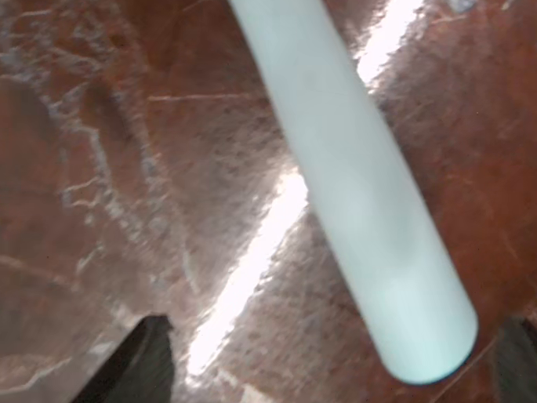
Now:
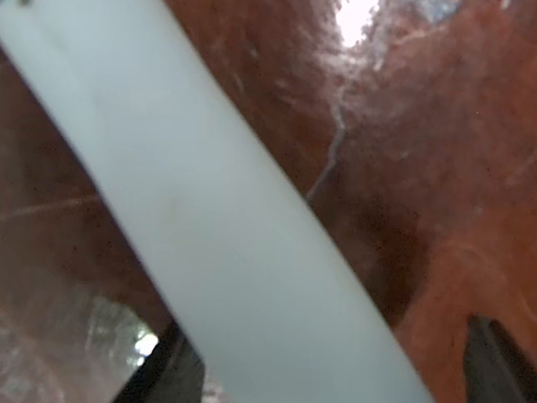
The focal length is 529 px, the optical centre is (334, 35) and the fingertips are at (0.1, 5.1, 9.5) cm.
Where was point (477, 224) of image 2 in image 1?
[475, 165]
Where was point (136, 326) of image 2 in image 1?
[239, 194]
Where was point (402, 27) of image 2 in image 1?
[437, 13]
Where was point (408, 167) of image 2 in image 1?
[431, 111]
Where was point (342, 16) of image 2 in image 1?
out of view
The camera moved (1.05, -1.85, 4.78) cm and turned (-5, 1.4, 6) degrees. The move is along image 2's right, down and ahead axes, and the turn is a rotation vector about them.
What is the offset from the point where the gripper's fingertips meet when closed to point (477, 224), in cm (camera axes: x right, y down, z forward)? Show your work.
Match in image 1: (475, 165)
Lens distortion: small
With the camera's turn undone = (475, 165) rotated by (5, -1.4, -6) degrees = (469, 102)
Disparity in y = 102 - 224 = -122 px
Pixels from centre = 102 - 35 = 67 px
Depth = (focal length * move down - pixels from centre * move ahead) / disparity = (529 * (-1.85) - 67 * 4.78) / (-122) = (-978.65 - 320.26) / (-122) = -1298.91 / (-122) = 10.6 cm
Right of the camera ≈ 2.9 cm
Down from the camera ≈ 3.6 cm
Offset = (right, down, depth) - fingertips = (2.9, 3.6, 10.6) - (0.1, 5.1, 9.5) = (2.8, -1.5, 1.1) cm
Between the fingers? no
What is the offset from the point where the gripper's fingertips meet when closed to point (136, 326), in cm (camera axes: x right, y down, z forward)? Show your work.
Match in image 1: (239, 194)
Lens distortion: small
With the camera's turn undone = (239, 194) rotated by (5, -1.4, -6) degrees = (242, 155)
Disparity in y = 155 - 326 = -171 px
Pixels from centre = 155 - 35 = 120 px
Depth = (focal length * move down - pixels from centre * move ahead) / disparity = (529 * (-1.85) - 120 * 4.78) / (-171) = (-978.65 - 573.6) / (-171) = -1552.25 / (-171) = 9.1 cm
Right of the camera ≈ -3.4 cm
Down from the camera ≈ 4.7 cm
Offset = (right, down, depth) - fingertips = (-3.4, 4.7, 9.1) - (0.1, 5.1, 9.5) = (-3.5, -0.4, -0.4) cm
Between the fingers? maybe
